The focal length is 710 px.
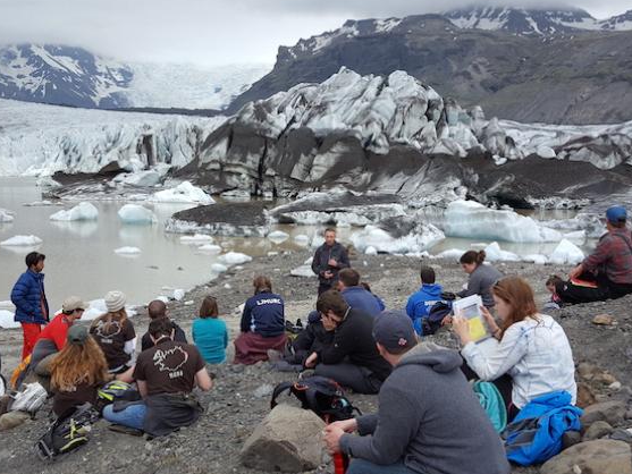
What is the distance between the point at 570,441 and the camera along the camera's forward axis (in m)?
3.83

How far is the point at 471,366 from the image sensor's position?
413cm

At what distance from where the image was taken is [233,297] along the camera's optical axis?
42.0ft

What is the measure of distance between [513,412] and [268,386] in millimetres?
2488

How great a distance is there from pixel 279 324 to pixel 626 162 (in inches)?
1587

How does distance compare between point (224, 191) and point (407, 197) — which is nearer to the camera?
point (407, 197)

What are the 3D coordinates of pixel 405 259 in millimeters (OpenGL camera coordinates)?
(2108, -523, -16885)

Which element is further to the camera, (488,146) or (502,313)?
(488,146)

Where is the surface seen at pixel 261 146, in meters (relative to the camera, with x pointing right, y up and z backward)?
(-3.19, 5.25, -41.60)

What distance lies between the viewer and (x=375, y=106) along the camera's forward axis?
137 feet

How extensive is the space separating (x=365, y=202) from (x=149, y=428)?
25.4 meters

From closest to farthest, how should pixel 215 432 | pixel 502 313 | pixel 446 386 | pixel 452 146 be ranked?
pixel 446 386, pixel 502 313, pixel 215 432, pixel 452 146

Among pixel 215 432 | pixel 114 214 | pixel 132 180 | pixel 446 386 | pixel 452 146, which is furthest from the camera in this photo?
pixel 132 180

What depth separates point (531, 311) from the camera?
13.0 ft

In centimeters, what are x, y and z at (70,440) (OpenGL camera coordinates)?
(-172, -142, -492)

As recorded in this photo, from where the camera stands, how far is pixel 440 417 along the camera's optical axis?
2.93m

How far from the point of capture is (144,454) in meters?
4.81

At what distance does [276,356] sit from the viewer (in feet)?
22.4

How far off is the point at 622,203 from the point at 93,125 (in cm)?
5881

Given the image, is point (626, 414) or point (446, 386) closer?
point (446, 386)

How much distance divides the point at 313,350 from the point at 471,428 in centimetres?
316

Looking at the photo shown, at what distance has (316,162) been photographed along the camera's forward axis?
39.3 metres

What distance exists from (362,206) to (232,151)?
50.6 ft
